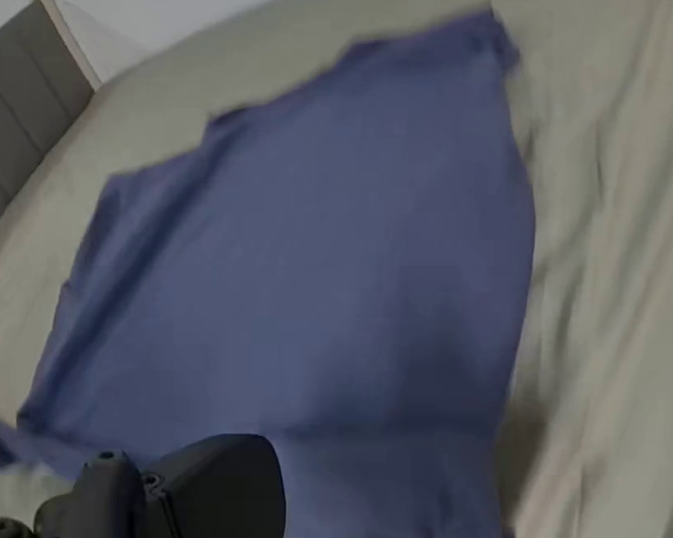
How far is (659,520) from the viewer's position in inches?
6.93

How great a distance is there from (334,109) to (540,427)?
398mm

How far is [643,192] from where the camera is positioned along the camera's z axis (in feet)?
0.93

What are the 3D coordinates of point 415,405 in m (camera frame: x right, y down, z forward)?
(0.044, 0.084, 0.279)

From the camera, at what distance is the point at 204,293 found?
423 millimetres

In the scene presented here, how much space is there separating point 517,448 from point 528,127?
28.0 cm

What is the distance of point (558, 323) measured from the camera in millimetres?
263

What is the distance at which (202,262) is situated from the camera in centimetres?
44.8

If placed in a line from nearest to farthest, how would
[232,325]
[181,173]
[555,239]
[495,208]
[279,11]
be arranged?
[555,239]
[495,208]
[232,325]
[181,173]
[279,11]

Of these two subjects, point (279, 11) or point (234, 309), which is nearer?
point (234, 309)

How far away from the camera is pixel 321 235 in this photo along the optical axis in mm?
398

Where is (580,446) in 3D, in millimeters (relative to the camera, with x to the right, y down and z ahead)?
(124, 101, 218)

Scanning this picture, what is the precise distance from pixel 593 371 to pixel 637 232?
11.0 cm

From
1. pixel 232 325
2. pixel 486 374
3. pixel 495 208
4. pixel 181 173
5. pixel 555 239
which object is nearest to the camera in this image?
pixel 486 374

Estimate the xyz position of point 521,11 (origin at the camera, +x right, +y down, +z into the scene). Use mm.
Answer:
(229, -352, 528)

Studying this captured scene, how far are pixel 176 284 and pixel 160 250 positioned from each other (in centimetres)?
6.4

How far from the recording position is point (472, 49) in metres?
0.47

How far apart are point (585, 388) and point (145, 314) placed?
0.39 meters

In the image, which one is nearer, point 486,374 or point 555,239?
point 486,374

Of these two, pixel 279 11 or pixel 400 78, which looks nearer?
pixel 400 78

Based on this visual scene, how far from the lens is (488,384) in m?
0.27

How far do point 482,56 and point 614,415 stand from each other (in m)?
0.40

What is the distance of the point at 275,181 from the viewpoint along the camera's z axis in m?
0.47
